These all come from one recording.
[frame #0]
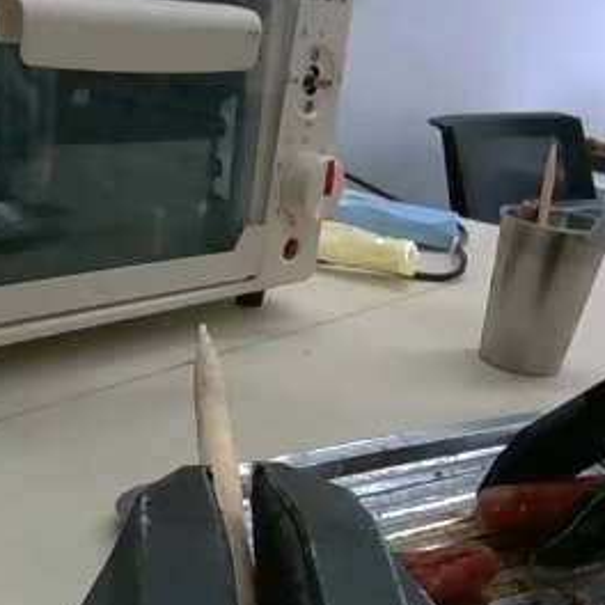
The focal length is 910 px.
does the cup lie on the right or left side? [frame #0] right
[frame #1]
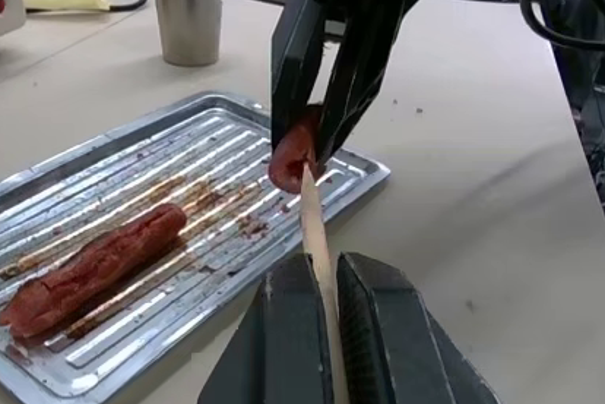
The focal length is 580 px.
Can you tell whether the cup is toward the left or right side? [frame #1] left
